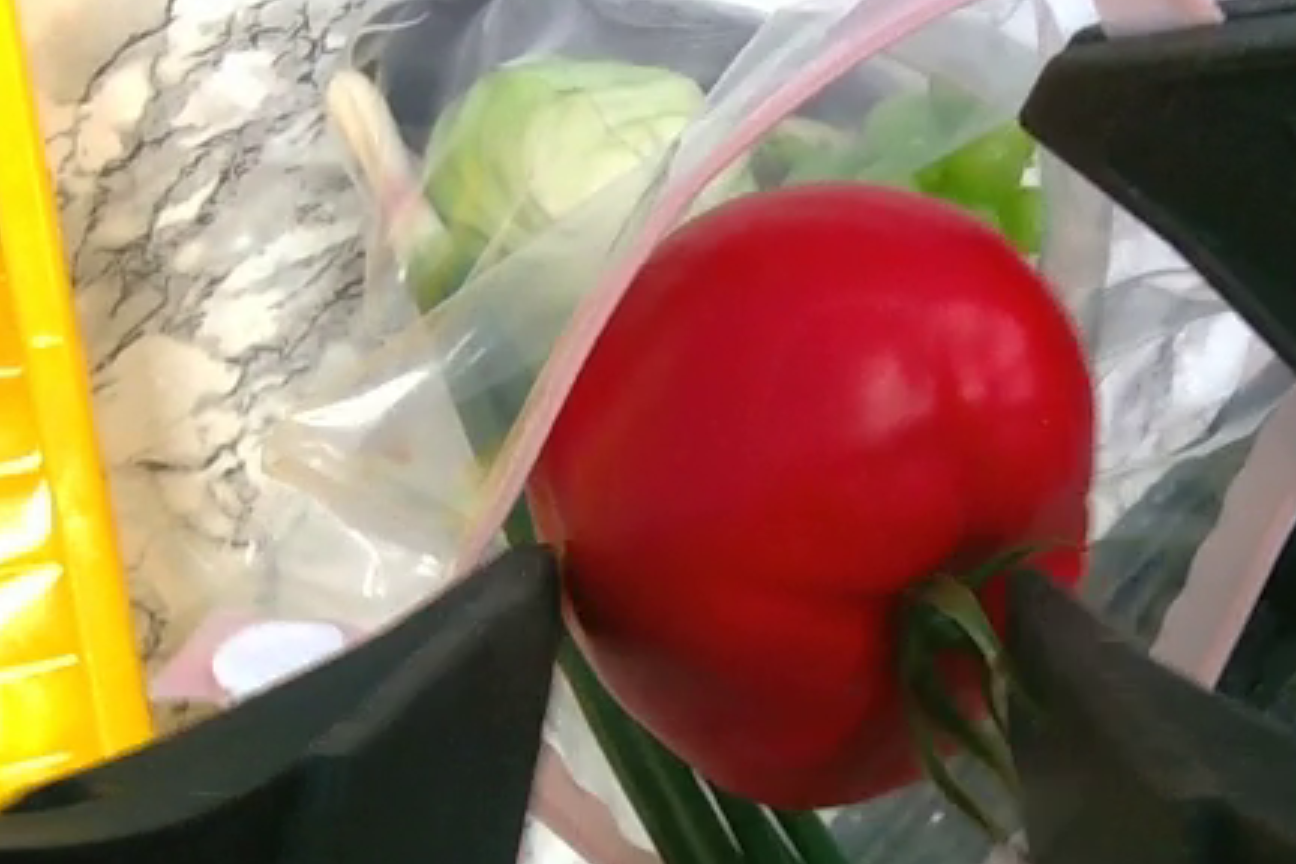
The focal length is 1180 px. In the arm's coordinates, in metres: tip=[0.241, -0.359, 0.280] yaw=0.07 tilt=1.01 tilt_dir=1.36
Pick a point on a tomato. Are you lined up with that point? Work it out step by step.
Tomato: pixel (829, 409)
Where the gripper would land if lowered vertically: (770, 594)
Error right in the picture ≈ -0.002 m
Error up in the picture ≈ 0.021 m
Picture right, in the arm's axes = (cos(yaw), sin(yaw)) = (cos(0.07), sin(0.07)) = (0.998, 0.070)
Picture up, in the arm's axes = (-sin(yaw), cos(yaw)) = (-0.070, 0.998)
Move = error right × picture right + error up × picture up = -0.002 × (0.998, 0.070) + 0.021 × (-0.070, 0.998) = (-0.003, 0.021) m
Goal = tip + move = (0.241, -0.359) + (-0.003, 0.021) = (0.238, -0.338) m
Length of the move = √((-0.003)² + 0.021²) = 0.021 m
Lined up (within 0.02 m)? 0.021 ≥ 0.02, so no
